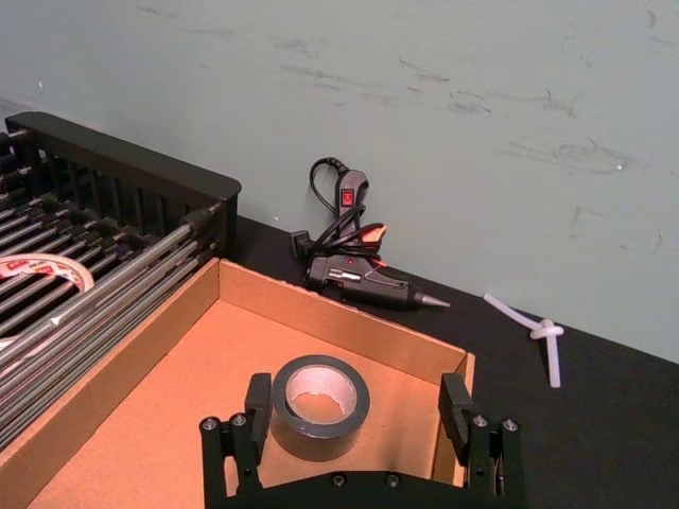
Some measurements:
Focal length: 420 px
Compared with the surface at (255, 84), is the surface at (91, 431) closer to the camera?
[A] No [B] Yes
B
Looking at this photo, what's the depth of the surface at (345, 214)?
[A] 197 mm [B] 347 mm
B
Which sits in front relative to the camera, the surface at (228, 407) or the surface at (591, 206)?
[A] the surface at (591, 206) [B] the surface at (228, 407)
B
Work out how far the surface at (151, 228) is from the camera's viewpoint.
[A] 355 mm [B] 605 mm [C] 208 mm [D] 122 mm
A
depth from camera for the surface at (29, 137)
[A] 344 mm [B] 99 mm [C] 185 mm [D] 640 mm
A
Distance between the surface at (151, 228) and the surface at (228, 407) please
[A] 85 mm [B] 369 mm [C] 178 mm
C
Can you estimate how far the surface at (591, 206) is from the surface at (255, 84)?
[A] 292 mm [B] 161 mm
A
